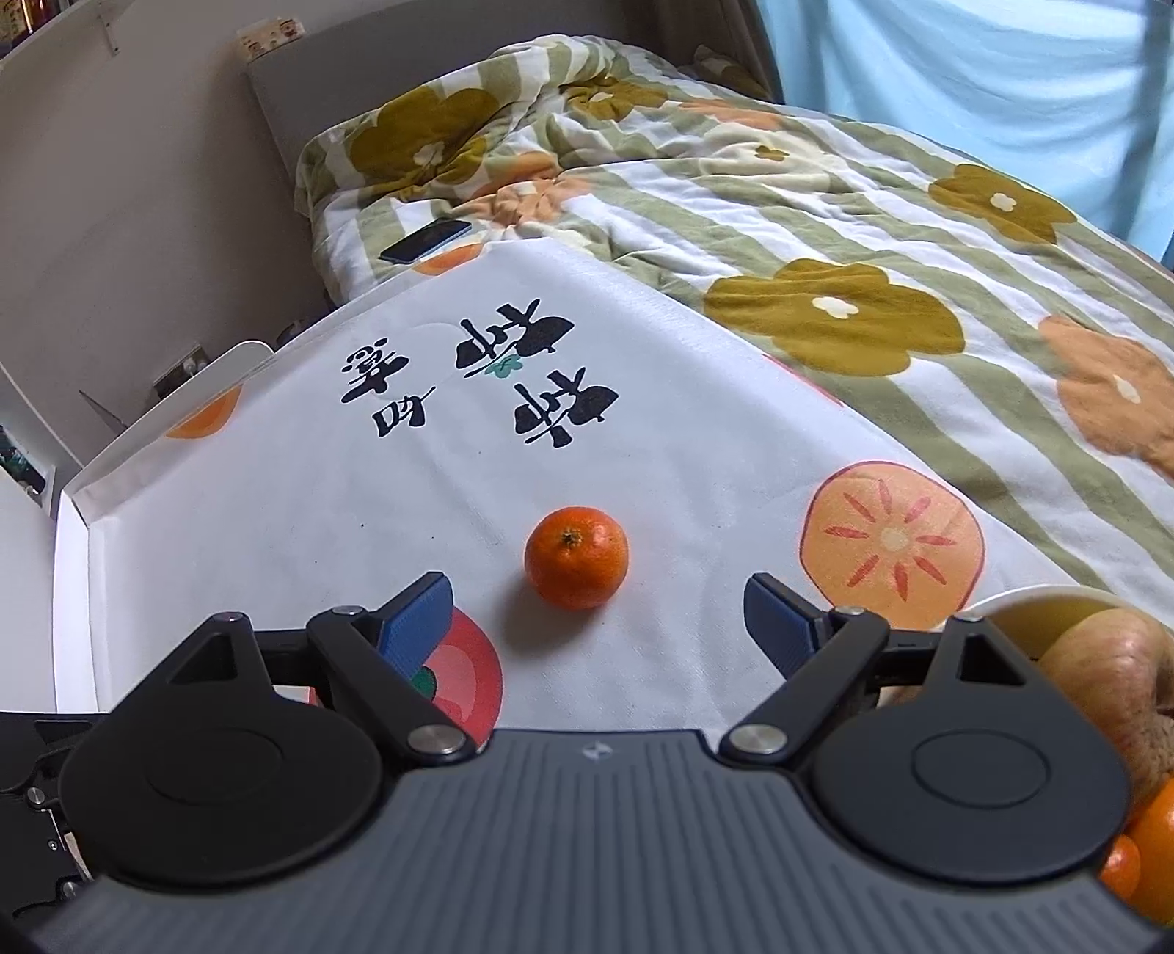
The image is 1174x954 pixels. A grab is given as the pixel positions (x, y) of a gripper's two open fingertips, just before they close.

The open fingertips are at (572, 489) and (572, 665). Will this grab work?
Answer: Yes

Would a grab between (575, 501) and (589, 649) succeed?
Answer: Yes

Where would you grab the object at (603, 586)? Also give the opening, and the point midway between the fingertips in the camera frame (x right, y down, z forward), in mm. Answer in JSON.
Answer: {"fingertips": [[506, 594], [654, 542]], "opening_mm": 60, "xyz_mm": [-5, 45, 206]}

